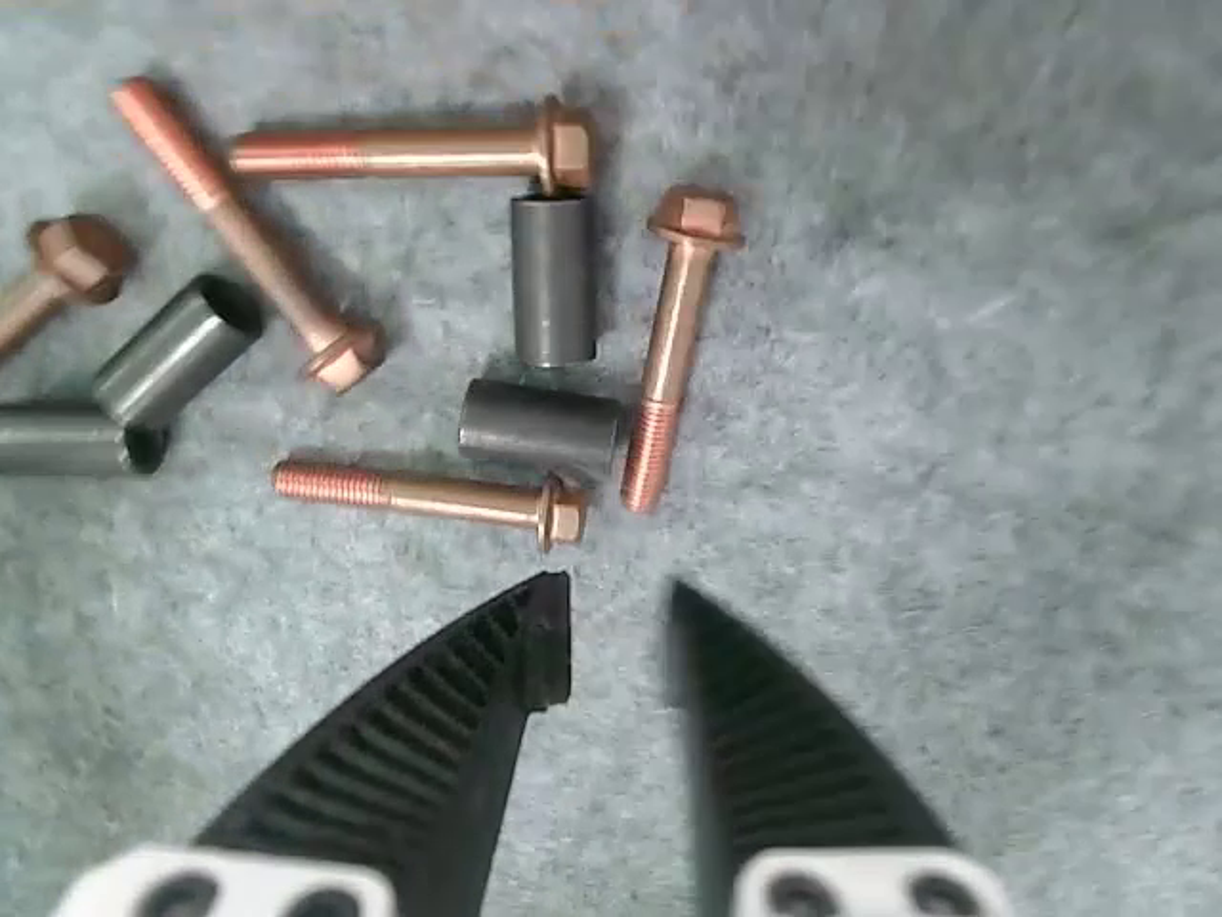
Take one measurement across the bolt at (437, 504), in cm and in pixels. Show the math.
Real size ≈ 7.3 cm
Edges: (276, 492), (582, 516)
Size in pixels = √((582 − 276)² + (516 − 492)²) = 307 px
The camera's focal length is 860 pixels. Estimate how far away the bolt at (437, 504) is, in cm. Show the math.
Distance = focal length × real size ÷ size in pixels = 860 × 7.3 ÷ 307 = 20.4 cm
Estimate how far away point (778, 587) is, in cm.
21.9
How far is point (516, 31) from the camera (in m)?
0.174
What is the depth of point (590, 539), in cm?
21.5
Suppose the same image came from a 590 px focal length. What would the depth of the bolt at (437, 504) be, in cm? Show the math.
Distance = focal length × real size ÷ size in pixels = 590 × 7.3 ÷ 307 = 14.0 cm
